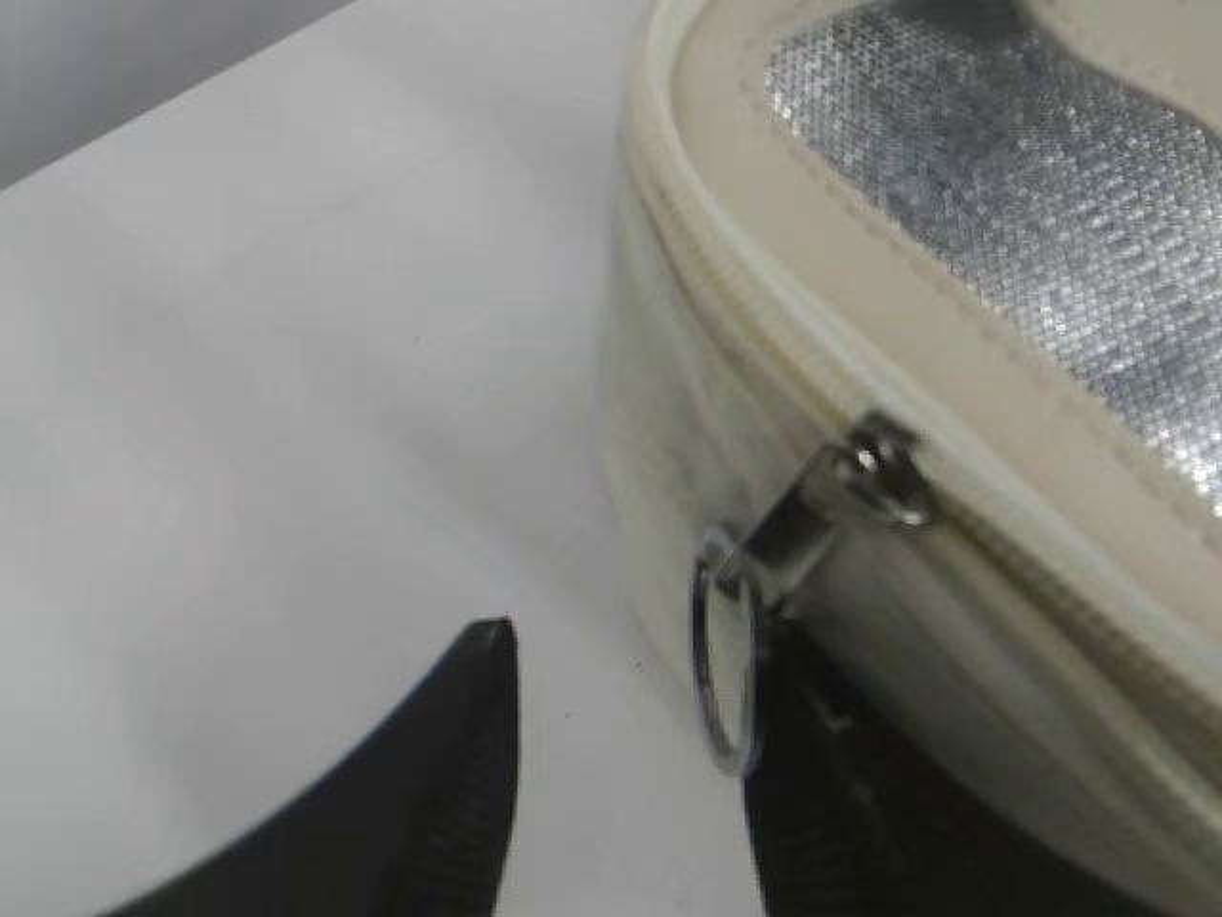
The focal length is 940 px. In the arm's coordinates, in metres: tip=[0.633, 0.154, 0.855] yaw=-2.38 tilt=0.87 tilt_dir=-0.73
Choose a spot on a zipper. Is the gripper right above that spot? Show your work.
Zipper: pixel (764, 318)
Spot straight below the gripper: (664, 787)
Error right in the picture ≈ 0.017 m
Error up in the picture ≈ 0.025 m
Picture right, in the arm's axes = (cos(yaw), sin(yaw)) = (cos(-2.38), sin(-2.38)) = (-0.724, -0.690)
Picture up, in the arm's axes = (-sin(yaw), cos(yaw)) = (0.690, -0.724)
Move = error right * picture right + error up * picture up = 0.017 * (-0.724, -0.690) + 0.025 * (0.690, -0.724) = (0.005, -0.030) m
New position = tip + move = (0.633, 0.154) + (0.005, -0.030) = (0.638, 0.124) m
Length of the move = sqrt(0.005^2 + (-0.030)^2) = 0.030 m
Lined up (within 0.02 m)? 0.030 >= 0.02, so no
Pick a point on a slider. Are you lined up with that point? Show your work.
Slider: pixel (883, 474)
Spot straight below the gripper: (664, 787)
Error right in the picture ≈ 0.027 m
Error up in the picture ≈ 0.008 m
Picture right, in the arm's axes = (cos(yaw), sin(yaw)) = (cos(-2.38), sin(-2.38)) = (-0.724, -0.690)
Picture up, in the arm's axes = (-sin(yaw), cos(yaw)) = (0.690, -0.724)
Move = error right * picture right + error up * picture up = 0.027 * (-0.724, -0.690) + 0.008 * (0.690, -0.724) = (-0.014, -0.024) m
New position = tip + move = (0.633, 0.154) + (-0.014, -0.024) = (0.619, 0.130) m
Length of the move = sqrt((-0.014)^2 + (-0.024)^2) = 0.028 m
Lined up (within 0.02 m)? 0.028 >= 0.02, so no
